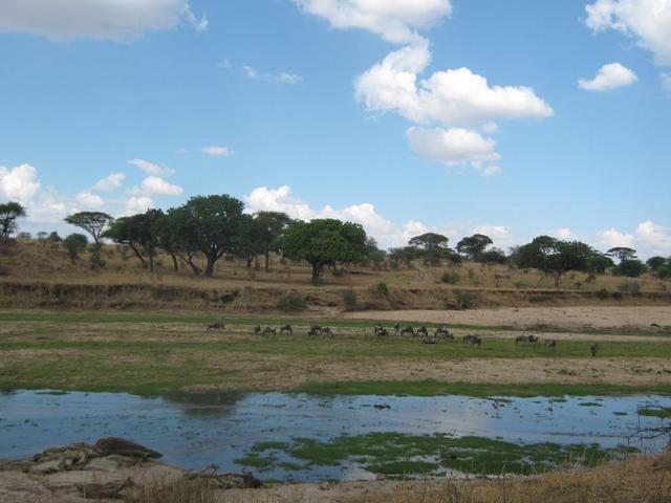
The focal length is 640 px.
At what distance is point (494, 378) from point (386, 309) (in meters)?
39.5

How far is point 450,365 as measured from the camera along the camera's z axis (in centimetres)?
3161

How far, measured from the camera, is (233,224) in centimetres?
7675

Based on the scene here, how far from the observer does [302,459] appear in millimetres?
15758

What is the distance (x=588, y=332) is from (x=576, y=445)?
37.9 m

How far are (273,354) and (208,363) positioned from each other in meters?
4.08

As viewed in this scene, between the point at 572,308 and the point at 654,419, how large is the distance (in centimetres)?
4920

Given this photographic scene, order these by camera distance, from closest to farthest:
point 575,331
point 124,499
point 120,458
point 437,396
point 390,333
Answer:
point 124,499
point 120,458
point 437,396
point 390,333
point 575,331

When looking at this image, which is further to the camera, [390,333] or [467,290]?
[467,290]

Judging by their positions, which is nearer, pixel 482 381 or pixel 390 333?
pixel 482 381

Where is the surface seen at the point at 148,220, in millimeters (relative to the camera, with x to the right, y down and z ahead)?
(-22621, -3738, 77625)

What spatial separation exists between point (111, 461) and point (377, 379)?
1498cm

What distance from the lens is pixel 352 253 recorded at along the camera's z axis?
253ft

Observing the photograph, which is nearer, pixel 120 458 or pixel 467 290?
pixel 120 458

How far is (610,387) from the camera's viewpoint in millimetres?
27406

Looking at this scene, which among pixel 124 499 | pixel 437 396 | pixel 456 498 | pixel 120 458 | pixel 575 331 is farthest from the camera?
pixel 575 331

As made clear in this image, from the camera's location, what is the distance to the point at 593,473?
1297 cm

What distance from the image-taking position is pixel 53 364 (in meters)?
28.6

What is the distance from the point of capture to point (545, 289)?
77.7 metres

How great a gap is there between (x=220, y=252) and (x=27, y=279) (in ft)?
78.0

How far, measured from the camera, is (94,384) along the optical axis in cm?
2505

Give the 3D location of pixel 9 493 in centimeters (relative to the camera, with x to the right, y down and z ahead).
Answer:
(-608, 452, 1200)

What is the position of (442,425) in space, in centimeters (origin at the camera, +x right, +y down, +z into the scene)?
(329, 535, 1967)
